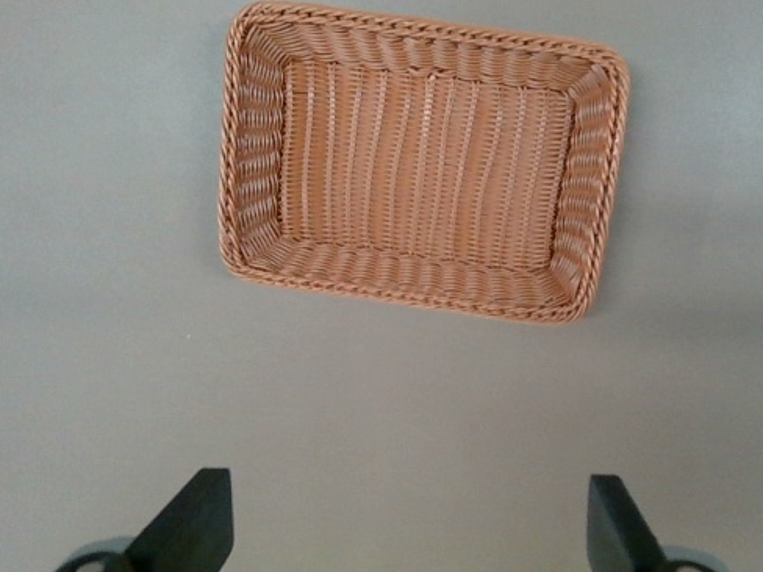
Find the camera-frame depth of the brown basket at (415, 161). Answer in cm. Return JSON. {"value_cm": 57.1}
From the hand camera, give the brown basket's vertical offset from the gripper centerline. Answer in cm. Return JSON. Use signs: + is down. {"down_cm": -13.6}
